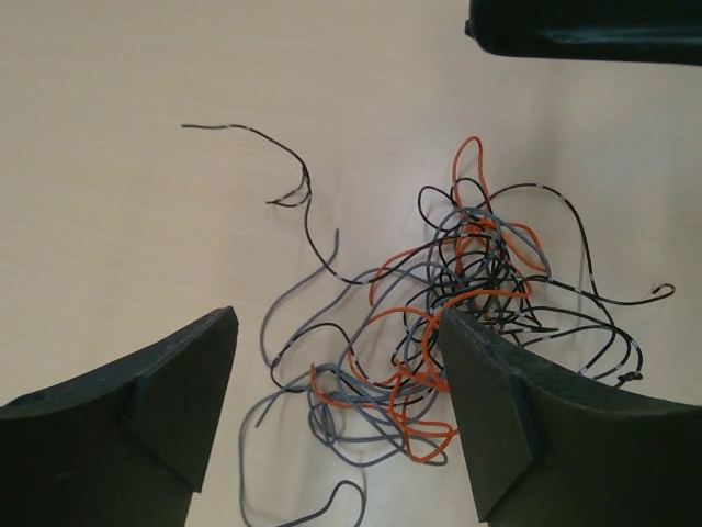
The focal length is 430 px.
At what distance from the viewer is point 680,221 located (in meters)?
0.212

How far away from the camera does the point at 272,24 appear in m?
0.284

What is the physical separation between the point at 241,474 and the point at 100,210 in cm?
19.7

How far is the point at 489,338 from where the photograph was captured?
10.9 centimetres

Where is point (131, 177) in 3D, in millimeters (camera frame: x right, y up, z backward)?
(-151, 62, -288)

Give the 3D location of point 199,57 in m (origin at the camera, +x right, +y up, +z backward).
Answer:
(-0.107, 0.146, -0.293)

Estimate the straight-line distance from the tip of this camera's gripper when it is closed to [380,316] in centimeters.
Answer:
8.5

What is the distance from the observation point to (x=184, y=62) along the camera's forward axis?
295mm

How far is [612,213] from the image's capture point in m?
0.219

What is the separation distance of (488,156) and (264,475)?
0.216 meters

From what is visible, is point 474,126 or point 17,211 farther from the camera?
point 17,211

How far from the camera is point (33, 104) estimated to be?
0.319 m

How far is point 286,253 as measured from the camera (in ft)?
0.836

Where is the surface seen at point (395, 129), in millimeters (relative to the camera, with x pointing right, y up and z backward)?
(24, 83, -253)

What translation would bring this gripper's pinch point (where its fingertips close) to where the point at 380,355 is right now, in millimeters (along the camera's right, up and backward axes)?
(20, -30, -84)

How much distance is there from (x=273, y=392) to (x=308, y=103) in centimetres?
17.6

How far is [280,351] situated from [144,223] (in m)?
0.128

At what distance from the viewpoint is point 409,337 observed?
228mm

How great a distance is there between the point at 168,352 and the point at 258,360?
0.151 m

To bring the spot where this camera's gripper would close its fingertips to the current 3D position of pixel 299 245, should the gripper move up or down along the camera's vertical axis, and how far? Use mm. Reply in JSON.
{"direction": "up", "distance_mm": 31}

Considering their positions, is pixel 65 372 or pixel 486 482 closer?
pixel 486 482

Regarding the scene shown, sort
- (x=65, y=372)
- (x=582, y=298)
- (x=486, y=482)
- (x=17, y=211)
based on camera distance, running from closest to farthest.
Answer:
1. (x=486, y=482)
2. (x=582, y=298)
3. (x=65, y=372)
4. (x=17, y=211)

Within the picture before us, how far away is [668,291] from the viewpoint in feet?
0.682

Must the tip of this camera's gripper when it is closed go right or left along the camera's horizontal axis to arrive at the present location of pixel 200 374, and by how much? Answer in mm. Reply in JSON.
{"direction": "left", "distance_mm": 36}

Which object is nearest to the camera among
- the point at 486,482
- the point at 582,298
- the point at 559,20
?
the point at 486,482

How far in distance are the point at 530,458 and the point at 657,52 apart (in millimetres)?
245

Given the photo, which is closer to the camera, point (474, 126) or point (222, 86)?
point (474, 126)
